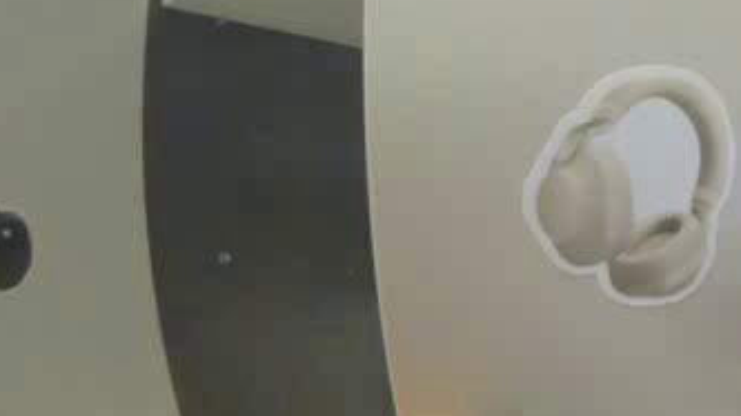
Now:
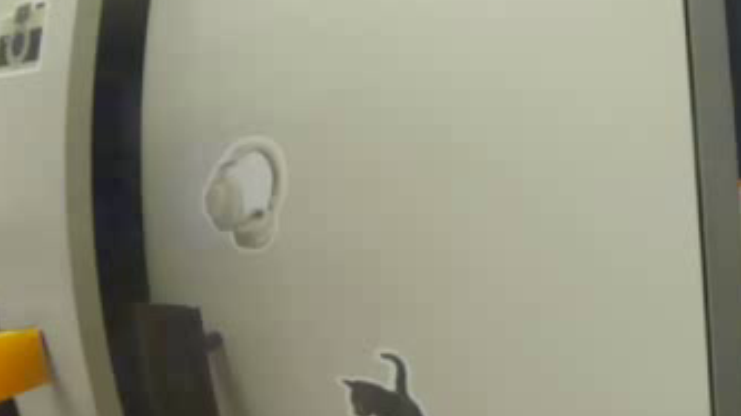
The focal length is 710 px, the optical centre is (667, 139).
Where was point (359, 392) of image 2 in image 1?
out of view
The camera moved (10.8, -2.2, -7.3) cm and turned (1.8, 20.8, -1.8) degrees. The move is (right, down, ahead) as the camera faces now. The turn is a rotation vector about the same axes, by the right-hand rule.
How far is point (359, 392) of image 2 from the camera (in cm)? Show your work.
Same point in image 1: out of view, so can't triangulate
Depth by eye ≈ 26.0 cm
